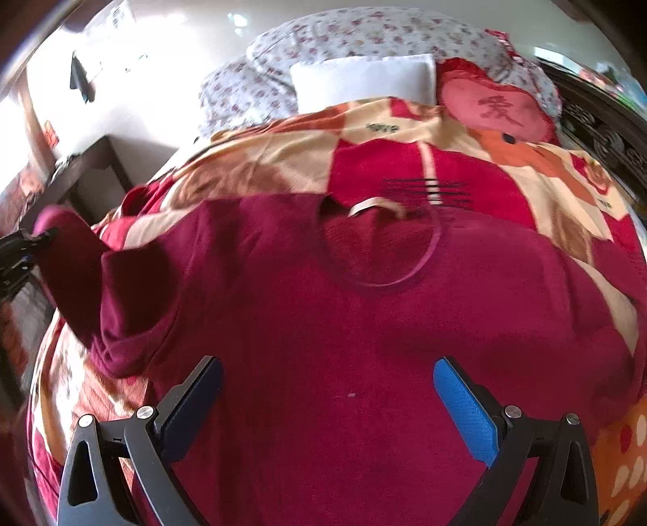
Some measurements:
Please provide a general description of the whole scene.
A maroon long-sleeved top is spread across a bed covered with a patterned blanket in red, orange and cream. A white pillow, a red heart-shaped cushion and floral bedding lie at the far end of the bed. Two dark gripper jaws, one with a visible blue pad, extend into the foreground.
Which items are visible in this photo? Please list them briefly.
Maroon top, patterned blanket, white pillow, red cushion, floral bedding, gripper jaws.
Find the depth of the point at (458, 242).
Approx. 15.1 centimetres.
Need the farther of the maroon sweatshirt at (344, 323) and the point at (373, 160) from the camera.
The point at (373, 160).
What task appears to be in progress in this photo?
The grippers appear to be handling a garment spread out on a bed, possibly in order to fold it.
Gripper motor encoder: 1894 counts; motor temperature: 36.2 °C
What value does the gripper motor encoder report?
The gripper motor encoder reports 1894 counts.
